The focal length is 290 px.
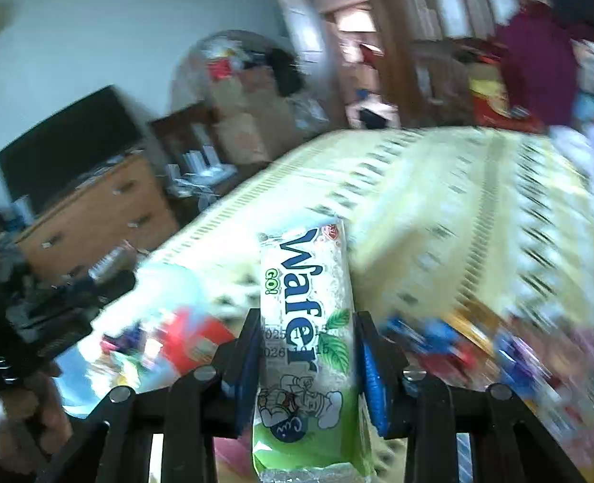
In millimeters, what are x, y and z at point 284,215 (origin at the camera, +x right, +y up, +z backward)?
(-35, 71, -810)

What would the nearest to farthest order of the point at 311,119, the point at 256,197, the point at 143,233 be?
the point at 256,197 → the point at 143,233 → the point at 311,119

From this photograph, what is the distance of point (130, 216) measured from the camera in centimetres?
125.3

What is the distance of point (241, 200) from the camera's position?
987 millimetres

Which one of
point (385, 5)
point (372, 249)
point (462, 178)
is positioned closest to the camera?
point (372, 249)

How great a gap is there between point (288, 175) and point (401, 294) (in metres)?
0.72

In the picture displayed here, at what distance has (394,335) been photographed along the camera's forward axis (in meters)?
0.38

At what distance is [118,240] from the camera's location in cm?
122.0

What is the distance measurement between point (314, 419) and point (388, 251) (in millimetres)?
515

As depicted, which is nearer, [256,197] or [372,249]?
[372,249]

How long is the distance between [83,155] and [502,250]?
171.9 centimetres

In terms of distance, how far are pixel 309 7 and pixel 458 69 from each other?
155.2cm

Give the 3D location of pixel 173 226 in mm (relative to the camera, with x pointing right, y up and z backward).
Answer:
(-649, 78, -1438)

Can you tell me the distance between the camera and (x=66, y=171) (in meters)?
1.09

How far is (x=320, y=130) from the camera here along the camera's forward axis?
2186mm

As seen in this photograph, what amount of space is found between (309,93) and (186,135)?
104.3 cm

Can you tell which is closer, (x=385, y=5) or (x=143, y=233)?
(x=143, y=233)

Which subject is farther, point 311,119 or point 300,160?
point 311,119

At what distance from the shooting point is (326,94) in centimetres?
235.7

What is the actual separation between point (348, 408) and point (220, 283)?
1.895 feet

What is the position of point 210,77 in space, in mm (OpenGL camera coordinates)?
(-616, 1154, -1765)

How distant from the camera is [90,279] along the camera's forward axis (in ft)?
0.65

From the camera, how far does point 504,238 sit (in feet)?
1.60
